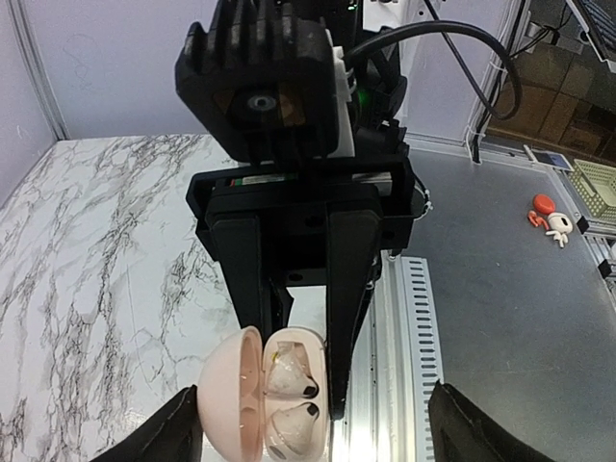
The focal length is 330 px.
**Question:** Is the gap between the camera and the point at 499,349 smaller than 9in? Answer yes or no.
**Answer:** no

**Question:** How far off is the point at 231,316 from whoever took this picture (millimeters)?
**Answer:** roughly 372mm

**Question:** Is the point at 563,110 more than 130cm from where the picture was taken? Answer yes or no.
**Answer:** yes

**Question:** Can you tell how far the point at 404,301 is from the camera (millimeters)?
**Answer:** roughly 398mm

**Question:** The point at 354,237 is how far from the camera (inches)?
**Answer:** roughly 4.6in

